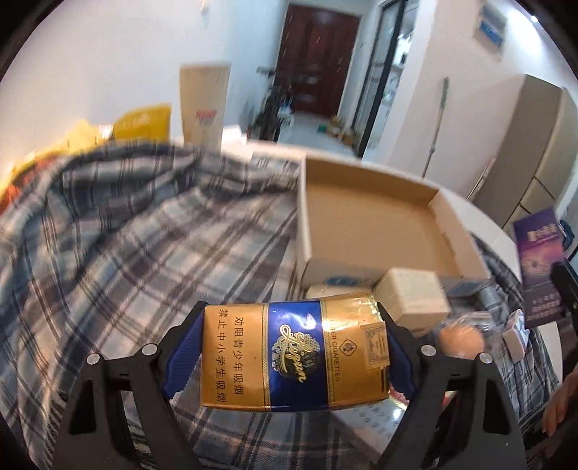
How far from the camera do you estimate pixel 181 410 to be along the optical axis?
0.10 metres

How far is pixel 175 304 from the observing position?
0.519 ft

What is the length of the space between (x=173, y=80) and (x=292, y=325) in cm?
111.6

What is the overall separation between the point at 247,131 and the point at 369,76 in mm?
1707

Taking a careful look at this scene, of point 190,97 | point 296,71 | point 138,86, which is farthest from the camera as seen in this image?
point 296,71

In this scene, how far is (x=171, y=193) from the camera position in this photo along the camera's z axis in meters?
0.23

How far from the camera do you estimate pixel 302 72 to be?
296.0cm

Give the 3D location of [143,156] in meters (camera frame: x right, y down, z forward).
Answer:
(-0.181, -0.109, 0.219)

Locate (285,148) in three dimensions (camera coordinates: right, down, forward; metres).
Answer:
(-0.006, -0.192, 0.416)

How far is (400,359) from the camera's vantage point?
68 mm

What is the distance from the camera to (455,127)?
1071 millimetres

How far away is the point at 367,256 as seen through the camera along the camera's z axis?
22.8 cm

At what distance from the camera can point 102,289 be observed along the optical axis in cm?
14.0

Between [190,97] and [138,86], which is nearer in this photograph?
[190,97]

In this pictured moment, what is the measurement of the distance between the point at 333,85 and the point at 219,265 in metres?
4.08

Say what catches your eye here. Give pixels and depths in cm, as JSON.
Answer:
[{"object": "cream carton", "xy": [412, 300], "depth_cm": 13.6}, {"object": "plaid cloth", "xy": [126, 253], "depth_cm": 16.8}]

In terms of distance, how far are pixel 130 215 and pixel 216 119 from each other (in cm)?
20.8

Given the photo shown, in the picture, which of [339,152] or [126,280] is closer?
[126,280]
